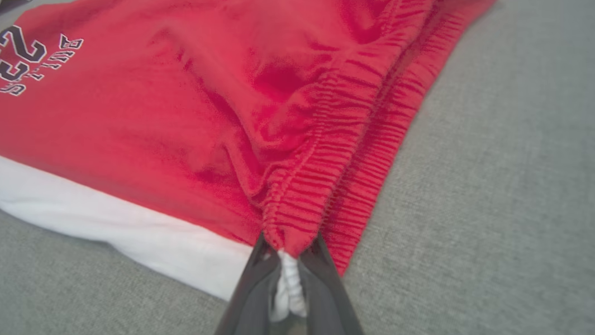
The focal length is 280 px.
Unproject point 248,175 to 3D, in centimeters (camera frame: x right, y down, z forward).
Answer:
(-1.8, 0.3, 9.9)

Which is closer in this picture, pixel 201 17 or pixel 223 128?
pixel 223 128

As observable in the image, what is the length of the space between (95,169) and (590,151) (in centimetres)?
19.1

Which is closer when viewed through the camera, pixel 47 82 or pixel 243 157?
pixel 243 157

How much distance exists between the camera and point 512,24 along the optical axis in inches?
5.76

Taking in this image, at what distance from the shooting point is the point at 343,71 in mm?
106

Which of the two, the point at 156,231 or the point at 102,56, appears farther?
the point at 102,56

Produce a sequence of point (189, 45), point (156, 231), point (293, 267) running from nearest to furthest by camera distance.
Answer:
point (293, 267) → point (156, 231) → point (189, 45)

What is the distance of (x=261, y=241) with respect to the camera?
0.08 m

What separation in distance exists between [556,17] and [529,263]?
0.15 m

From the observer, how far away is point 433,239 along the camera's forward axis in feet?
0.29

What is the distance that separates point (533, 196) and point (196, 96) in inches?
5.30

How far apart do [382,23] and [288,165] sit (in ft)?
0.26

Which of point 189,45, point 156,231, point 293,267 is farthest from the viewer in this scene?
point 189,45

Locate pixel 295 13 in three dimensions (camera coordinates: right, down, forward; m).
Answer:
(-0.001, -0.070, 0.127)

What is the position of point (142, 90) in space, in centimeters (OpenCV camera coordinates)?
(-7.6, -3.7, 13.2)

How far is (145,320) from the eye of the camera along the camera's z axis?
86 millimetres

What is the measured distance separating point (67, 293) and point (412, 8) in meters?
0.18

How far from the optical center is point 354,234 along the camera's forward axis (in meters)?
0.09

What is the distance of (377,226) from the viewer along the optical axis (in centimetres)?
9.2

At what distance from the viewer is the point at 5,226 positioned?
0.12 metres

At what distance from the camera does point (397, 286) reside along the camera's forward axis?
0.268ft

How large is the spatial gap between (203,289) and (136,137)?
7.2 cm
